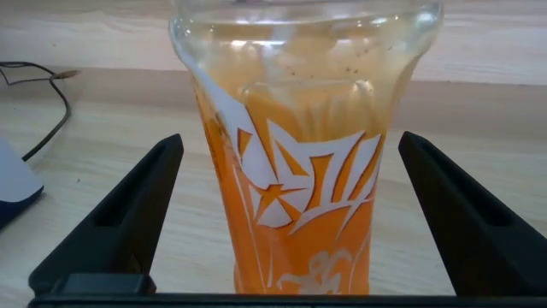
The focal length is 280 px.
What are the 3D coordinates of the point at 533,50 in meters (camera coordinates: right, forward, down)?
(0.288, 0.305, -0.115)

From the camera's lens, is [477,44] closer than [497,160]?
No

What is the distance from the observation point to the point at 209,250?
6.95 inches

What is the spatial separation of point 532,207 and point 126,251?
0.805 ft

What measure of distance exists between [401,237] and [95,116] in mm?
368

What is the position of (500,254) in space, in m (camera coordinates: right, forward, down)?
(0.055, 0.067, 0.024)

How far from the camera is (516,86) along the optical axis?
1.048 feet

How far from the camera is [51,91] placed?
1.441 ft

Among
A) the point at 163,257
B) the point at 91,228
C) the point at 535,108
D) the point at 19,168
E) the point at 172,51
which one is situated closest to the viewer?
the point at 91,228

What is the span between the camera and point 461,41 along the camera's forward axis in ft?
1.041

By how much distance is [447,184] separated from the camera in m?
0.092

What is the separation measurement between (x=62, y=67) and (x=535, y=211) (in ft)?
2.377

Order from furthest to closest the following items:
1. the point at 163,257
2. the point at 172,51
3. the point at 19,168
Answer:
the point at 172,51 > the point at 19,168 > the point at 163,257

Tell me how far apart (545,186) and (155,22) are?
1.603 feet

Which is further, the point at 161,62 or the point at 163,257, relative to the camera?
the point at 161,62

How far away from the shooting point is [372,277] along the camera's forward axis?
164 millimetres

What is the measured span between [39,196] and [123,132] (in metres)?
0.099

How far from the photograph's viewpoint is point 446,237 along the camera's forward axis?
91mm

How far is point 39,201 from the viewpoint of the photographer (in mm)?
239

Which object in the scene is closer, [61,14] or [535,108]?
[535,108]

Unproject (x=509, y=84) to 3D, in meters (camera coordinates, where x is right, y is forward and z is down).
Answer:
(0.279, 0.325, -0.083)

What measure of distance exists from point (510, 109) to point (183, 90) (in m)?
0.384

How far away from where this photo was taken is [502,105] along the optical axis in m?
0.292
